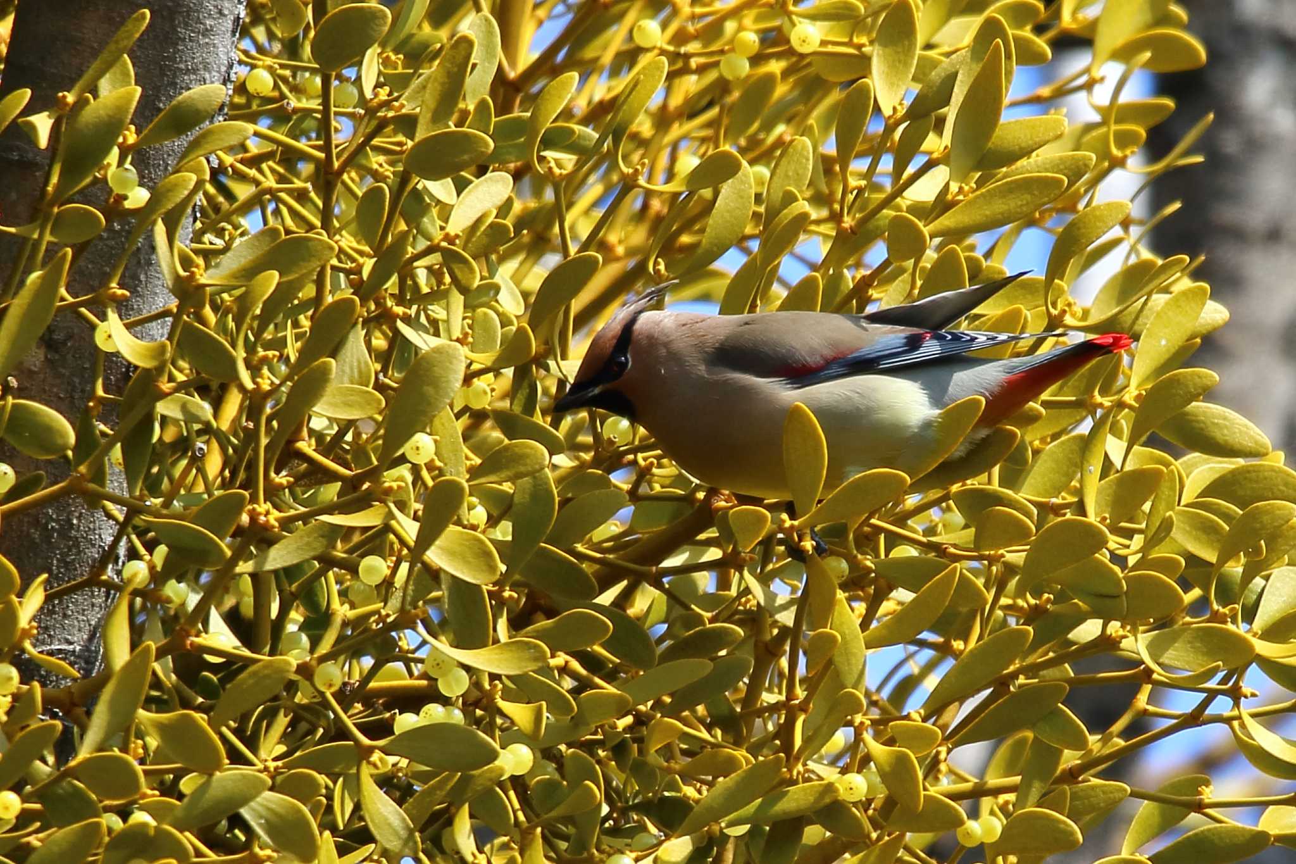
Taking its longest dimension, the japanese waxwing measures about 165 mm.
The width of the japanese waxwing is 51 mm.
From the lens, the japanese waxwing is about 676 mm away.
